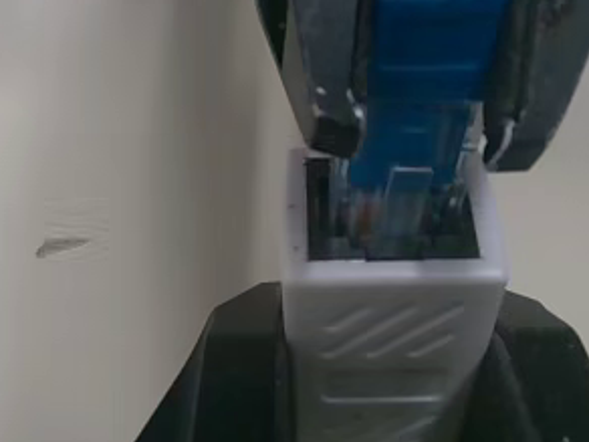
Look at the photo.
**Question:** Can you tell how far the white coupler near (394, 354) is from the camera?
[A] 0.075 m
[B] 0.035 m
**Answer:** [A]

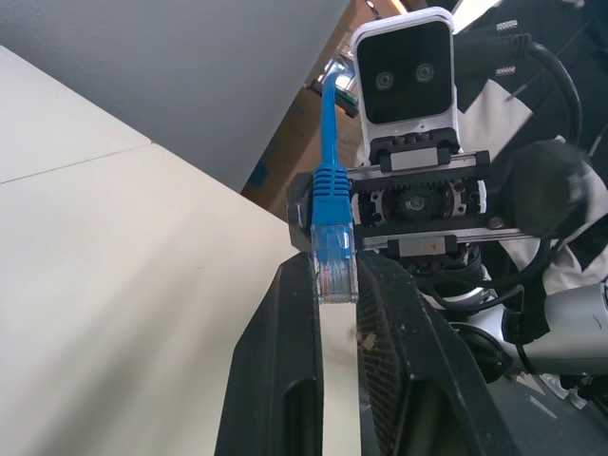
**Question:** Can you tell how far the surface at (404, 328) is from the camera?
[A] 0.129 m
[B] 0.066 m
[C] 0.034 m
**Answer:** [B]

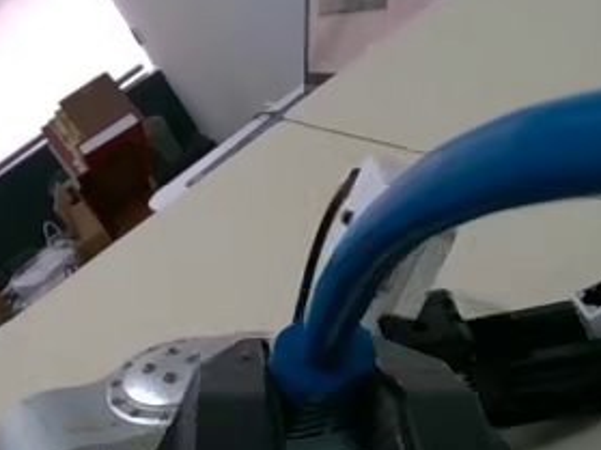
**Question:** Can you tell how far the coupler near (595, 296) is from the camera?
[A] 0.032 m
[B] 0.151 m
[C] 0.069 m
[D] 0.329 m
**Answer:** [D]

